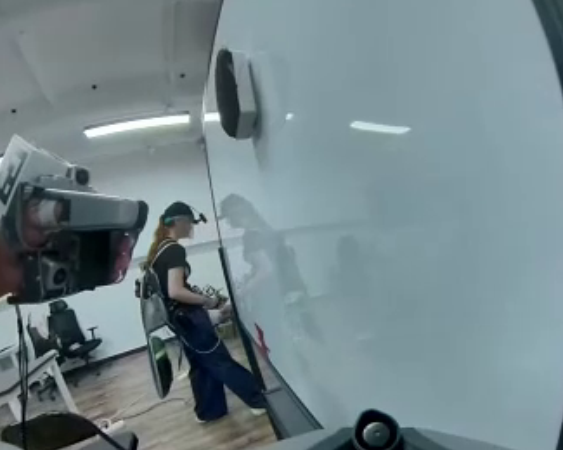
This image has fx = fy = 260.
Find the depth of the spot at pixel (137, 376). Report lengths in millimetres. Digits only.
3086
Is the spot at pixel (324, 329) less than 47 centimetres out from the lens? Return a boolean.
true
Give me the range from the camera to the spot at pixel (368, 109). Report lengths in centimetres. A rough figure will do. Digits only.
14
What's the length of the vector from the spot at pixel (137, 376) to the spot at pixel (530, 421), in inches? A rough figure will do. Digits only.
161
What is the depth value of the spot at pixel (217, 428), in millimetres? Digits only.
1627
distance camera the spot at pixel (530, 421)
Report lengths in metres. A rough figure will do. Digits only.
0.05
